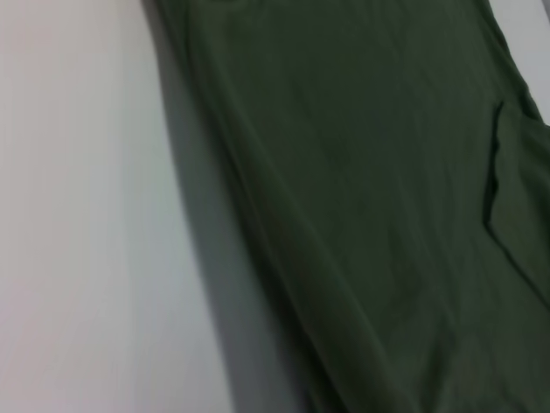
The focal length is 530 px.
Prompt: please estimate depth for point (360, 108)
Round it.
Response: 34 cm

Prompt: dist point (382, 182) to point (360, 108)? Round it.
Response: 5 cm

Prompt: Point (507, 240) and point (382, 182): which one is nearer to the camera?
Response: point (382, 182)

Prompt: Of point (471, 273) and point (276, 50), which sits deeper in the scene?
Response: point (471, 273)

Prompt: Say whether point (481, 208) sits closer to the lens than point (177, 127) does. Write 1 for yes and 0 for no.
Response: 0

